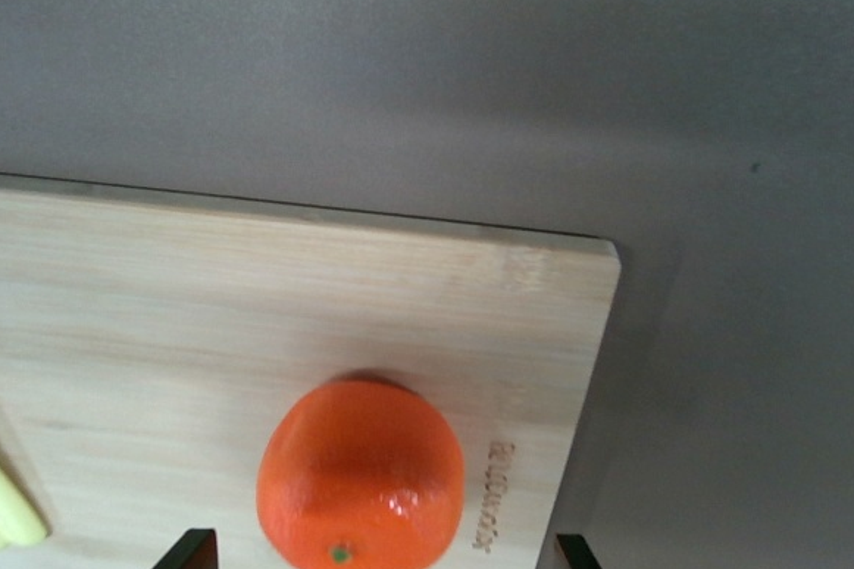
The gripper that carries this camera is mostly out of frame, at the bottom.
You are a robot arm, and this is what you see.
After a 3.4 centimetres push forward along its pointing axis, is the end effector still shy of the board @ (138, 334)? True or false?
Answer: True
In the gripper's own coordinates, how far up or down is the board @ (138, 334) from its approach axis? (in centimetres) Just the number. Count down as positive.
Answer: -6.3
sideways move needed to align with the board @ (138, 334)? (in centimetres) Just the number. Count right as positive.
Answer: -10.0
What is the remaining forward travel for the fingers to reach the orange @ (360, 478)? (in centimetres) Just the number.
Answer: 1.8
